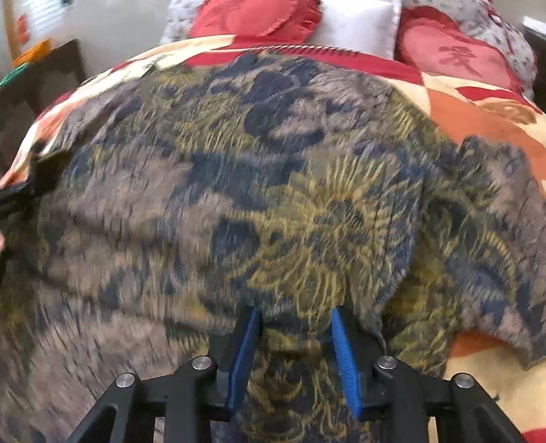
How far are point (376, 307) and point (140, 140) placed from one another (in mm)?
225

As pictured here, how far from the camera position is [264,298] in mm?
119

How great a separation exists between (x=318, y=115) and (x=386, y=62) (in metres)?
0.208

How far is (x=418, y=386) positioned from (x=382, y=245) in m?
0.071

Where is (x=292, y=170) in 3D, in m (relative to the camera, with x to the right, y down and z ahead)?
(0.011, -0.031, 0.153)

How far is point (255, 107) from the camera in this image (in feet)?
0.603

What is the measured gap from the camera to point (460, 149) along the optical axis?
0.131m

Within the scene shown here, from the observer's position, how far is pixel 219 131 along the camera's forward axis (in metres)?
0.182

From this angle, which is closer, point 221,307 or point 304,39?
point 221,307

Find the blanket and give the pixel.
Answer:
(524, 273)

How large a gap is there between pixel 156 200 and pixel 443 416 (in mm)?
196

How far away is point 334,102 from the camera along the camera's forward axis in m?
0.172

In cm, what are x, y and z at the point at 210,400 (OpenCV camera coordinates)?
(-2.0, 5.2, 6.2)

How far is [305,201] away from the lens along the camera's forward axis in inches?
5.55

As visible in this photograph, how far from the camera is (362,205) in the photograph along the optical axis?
130 millimetres

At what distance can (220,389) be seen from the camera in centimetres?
6.6

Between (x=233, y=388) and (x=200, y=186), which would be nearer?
(x=233, y=388)

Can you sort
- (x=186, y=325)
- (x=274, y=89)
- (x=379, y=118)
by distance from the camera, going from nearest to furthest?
(x=186, y=325), (x=379, y=118), (x=274, y=89)
